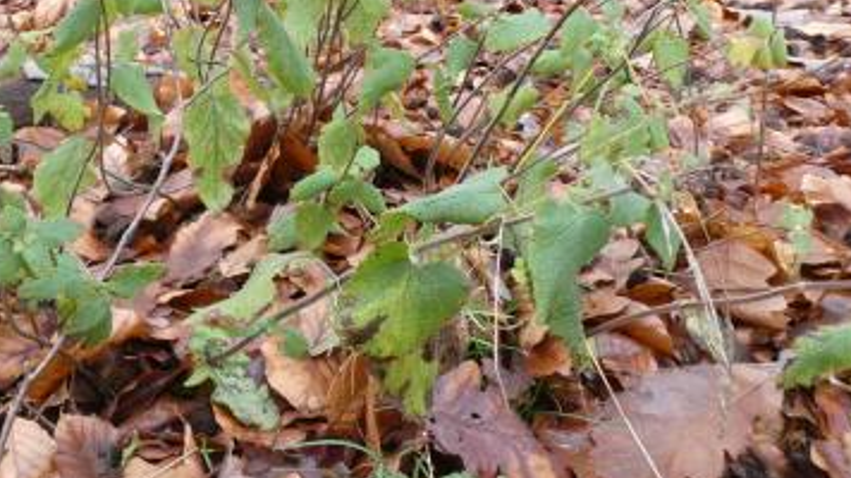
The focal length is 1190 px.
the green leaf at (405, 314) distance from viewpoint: 40cm
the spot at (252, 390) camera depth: 51cm
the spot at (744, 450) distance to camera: 48cm
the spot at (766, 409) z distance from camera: 49cm
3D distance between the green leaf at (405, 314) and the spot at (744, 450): 18cm
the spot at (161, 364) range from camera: 54cm
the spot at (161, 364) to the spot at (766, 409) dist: 26cm
